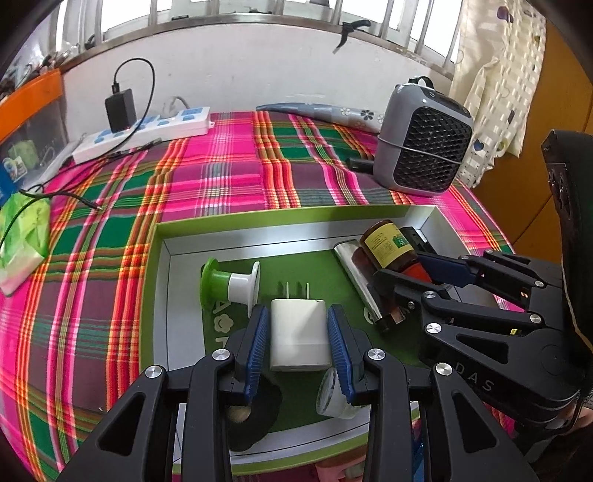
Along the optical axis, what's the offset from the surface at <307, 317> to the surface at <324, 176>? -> 4.7 in
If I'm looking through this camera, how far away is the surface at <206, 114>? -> 11.1 in
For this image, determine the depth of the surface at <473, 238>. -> 8.9 in
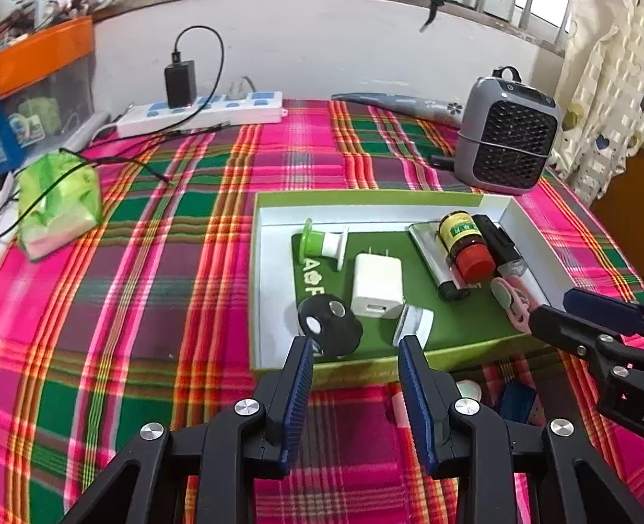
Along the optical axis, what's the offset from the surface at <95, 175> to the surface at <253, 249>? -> -3.2 in
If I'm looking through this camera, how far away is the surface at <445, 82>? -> 23.4 in
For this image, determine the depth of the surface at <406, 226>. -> 10.7 in
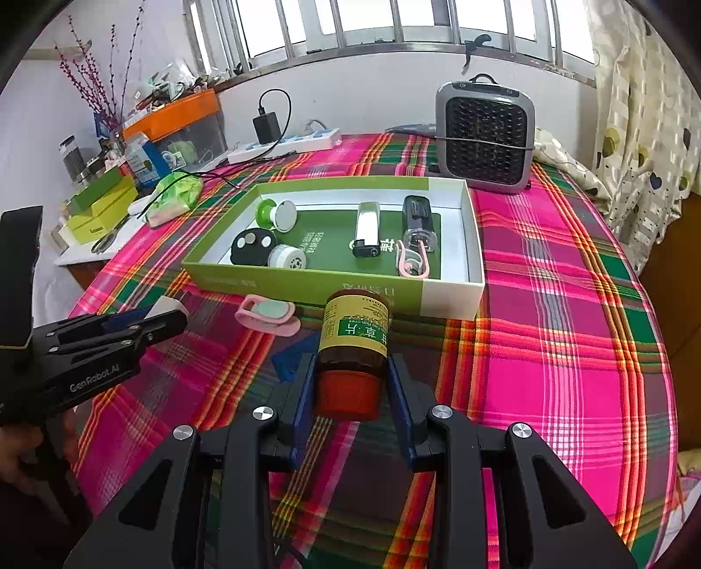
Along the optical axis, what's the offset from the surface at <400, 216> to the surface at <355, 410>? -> -6.2 in
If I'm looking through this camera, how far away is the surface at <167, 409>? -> 5.9 in
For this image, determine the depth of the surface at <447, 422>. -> 2.8 in
